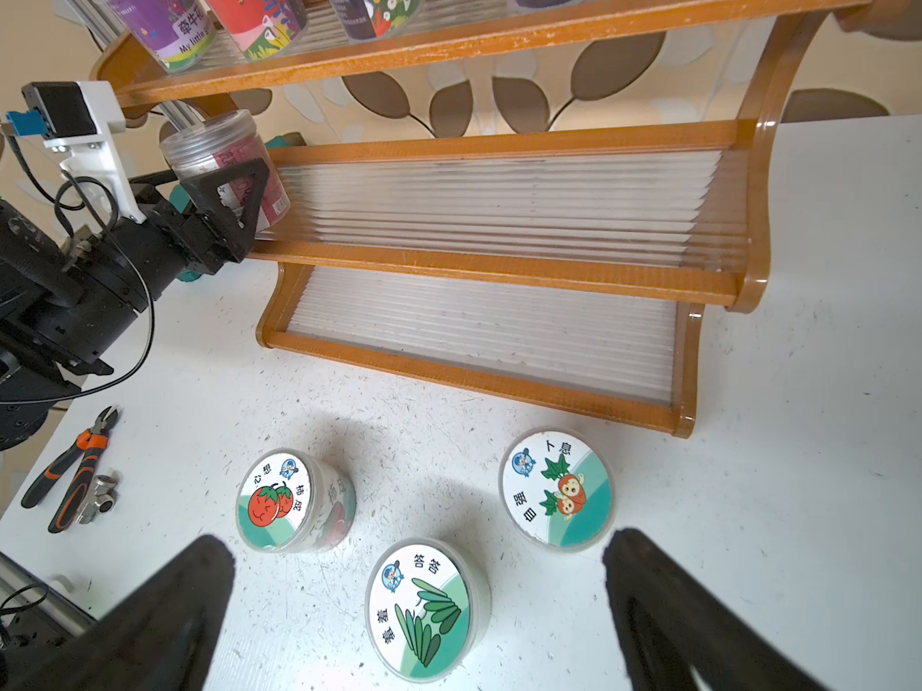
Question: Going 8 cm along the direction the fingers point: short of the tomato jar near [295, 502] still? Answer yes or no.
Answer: yes

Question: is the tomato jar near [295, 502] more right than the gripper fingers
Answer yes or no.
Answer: no

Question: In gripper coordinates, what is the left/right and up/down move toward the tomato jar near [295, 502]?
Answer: left: 10.3 cm, down: 18.5 cm

